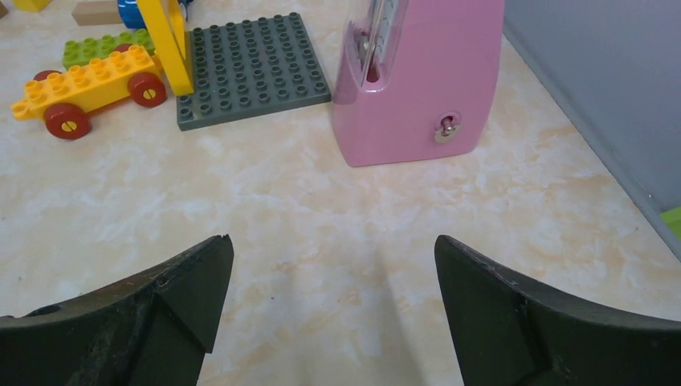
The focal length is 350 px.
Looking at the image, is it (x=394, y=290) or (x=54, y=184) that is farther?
(x=54, y=184)

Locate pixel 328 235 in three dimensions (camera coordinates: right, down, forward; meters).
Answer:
(-0.008, 0.026, 0.232)

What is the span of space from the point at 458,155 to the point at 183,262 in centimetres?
22.1

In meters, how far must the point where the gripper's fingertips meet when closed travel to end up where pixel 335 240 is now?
0.082

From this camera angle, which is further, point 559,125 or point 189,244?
point 559,125

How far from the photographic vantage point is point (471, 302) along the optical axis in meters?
0.109

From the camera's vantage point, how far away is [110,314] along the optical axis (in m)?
0.070

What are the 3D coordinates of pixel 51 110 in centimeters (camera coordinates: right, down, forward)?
(-22.0, -6.5, 26.1)

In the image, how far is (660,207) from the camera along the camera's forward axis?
26.6 centimetres

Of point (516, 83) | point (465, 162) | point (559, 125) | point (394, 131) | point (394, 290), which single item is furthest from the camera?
point (516, 83)

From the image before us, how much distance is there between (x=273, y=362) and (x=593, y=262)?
0.208 meters

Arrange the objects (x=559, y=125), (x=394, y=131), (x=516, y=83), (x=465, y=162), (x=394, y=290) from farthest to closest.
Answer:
(x=516, y=83), (x=559, y=125), (x=465, y=162), (x=394, y=131), (x=394, y=290)

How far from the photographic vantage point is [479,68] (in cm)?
21.2

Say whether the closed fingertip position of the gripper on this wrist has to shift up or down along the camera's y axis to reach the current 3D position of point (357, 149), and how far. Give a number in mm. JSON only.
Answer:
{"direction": "up", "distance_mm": 53}

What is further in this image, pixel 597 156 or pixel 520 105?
pixel 520 105

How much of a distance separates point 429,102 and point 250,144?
140 millimetres

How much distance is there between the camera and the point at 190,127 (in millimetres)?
283

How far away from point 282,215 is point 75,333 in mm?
180

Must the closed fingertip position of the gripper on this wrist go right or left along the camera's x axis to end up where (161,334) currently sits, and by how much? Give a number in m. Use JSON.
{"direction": "left", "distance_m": 0.043}

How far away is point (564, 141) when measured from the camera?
277mm

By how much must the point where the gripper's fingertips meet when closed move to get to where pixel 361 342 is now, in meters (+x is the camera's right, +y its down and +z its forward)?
(0.016, 0.062, 0.047)

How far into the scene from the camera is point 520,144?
276 millimetres

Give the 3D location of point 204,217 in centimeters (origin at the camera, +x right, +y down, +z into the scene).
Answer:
(-9.5, 1.5, 24.0)

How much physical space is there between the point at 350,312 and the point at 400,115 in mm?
128

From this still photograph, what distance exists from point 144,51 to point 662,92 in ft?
1.420

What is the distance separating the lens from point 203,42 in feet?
1.089

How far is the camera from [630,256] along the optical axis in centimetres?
22.4
